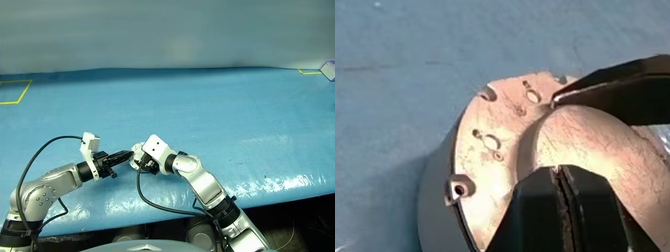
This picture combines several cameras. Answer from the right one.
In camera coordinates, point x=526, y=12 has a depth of 27.0 centimeters.
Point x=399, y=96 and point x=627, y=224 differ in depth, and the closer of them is point x=627, y=224.
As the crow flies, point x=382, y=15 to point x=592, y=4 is 15.1 centimeters.
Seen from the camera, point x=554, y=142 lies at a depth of 14.2 centimeters.
